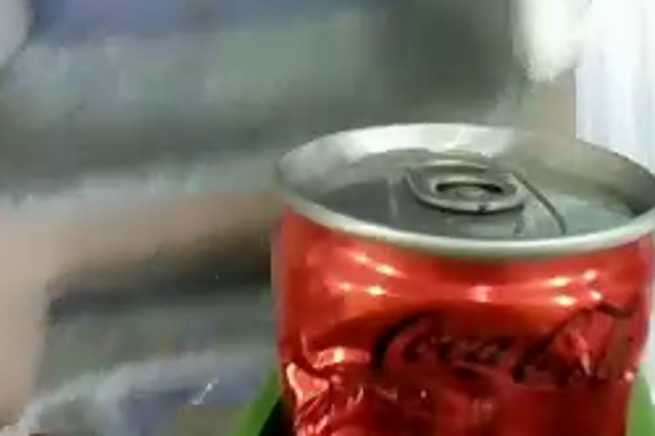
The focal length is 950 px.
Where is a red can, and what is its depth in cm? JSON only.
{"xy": [466, 269], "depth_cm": 10.5}
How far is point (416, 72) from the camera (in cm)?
37.6
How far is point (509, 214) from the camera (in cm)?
11.6
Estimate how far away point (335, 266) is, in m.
0.11
